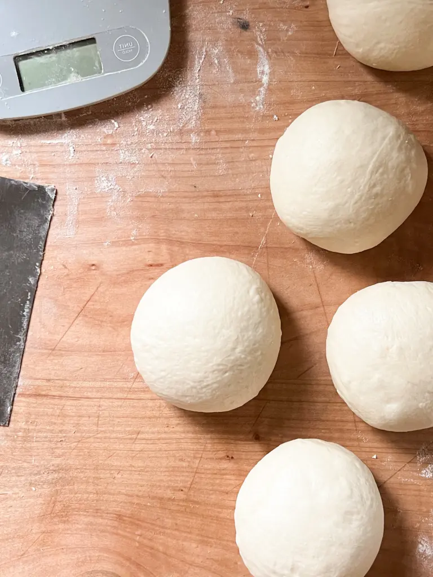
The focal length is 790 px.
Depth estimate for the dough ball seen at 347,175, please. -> 45.3 cm
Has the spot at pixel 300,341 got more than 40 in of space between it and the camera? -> no
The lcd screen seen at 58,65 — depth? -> 48.2 cm
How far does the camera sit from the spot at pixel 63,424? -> 49.0 cm
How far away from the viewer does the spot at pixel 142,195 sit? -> 49.4 cm
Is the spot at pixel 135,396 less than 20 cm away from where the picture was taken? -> no
